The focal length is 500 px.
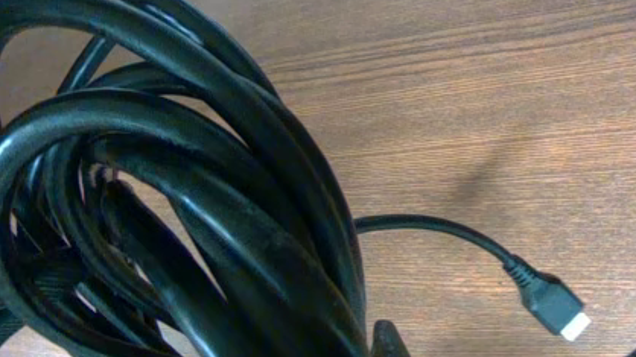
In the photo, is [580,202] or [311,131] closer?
[580,202]

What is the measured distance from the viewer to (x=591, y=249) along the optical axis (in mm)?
314

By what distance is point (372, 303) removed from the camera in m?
0.373

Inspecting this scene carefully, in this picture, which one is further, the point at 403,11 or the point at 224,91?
the point at 403,11

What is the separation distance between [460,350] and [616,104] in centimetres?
20.2

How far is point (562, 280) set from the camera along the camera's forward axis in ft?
1.035

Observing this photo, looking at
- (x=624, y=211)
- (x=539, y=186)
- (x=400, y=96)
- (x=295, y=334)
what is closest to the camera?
(x=295, y=334)

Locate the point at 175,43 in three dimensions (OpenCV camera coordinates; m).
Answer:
(-0.023, -0.022, 0.080)

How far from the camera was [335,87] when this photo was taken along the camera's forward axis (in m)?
0.440

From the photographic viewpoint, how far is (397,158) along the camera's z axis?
0.394 meters

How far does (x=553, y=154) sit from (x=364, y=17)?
8.20 inches

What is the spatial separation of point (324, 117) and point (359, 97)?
36 mm

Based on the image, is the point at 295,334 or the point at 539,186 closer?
the point at 295,334

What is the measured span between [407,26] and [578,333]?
0.273m

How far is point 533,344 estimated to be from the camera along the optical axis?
316 millimetres

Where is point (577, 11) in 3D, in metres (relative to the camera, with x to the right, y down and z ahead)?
(0.196, -0.126, 0.356)

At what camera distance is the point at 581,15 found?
0.354m

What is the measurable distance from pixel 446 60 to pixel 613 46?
0.122 metres

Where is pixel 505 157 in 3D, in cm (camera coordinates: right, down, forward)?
(13.8, -1.6, 35.5)

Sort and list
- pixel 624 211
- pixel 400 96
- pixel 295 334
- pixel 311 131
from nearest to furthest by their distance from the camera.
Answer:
pixel 295 334 → pixel 624 211 → pixel 400 96 → pixel 311 131

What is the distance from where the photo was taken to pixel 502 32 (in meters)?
0.380

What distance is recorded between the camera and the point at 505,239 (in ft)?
1.117

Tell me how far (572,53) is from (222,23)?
0.348 m
